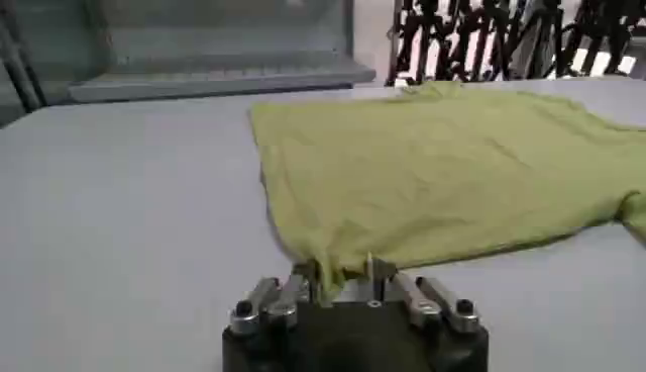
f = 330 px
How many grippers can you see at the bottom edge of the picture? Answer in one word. One
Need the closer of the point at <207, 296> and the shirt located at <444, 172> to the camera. point at <207, 296>
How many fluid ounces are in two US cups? 16 fluid ounces
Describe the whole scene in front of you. A yellow-green piece of fabric that looks like a shirt is spread over a pale grey tabletop, with my gripper at its near edge. Behind the table there is a grey structure on the left and a cluster of black stands or tripod-like legs on the right.
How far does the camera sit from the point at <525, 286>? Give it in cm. 22
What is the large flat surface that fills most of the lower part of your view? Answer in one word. Table
